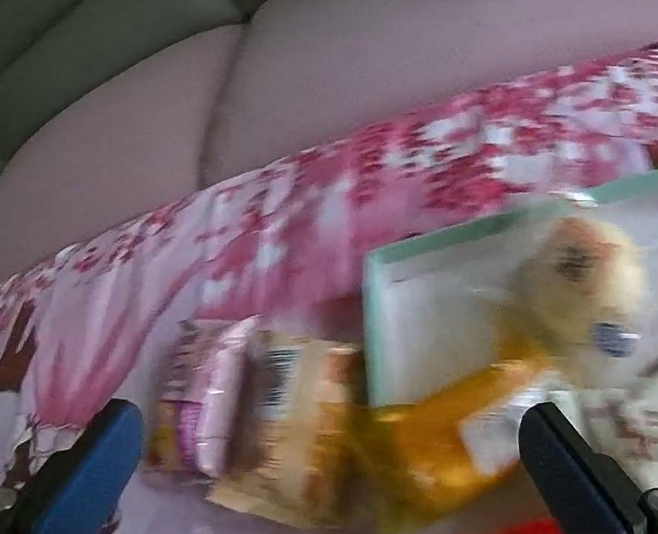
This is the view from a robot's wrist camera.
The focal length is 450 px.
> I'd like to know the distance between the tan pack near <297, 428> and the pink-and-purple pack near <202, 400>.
64 mm
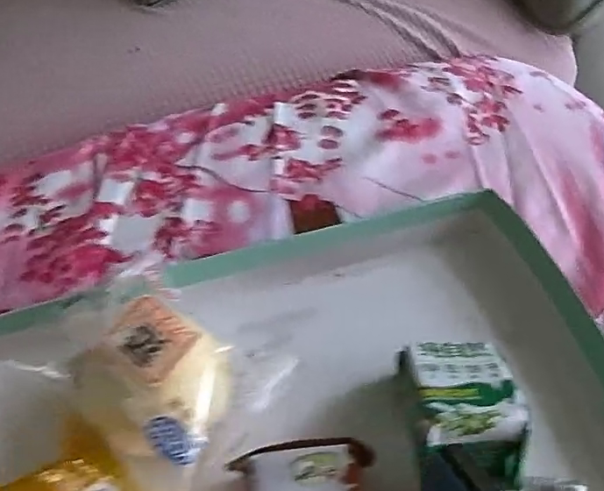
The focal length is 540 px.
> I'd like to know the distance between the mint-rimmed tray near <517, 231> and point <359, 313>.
96 mm
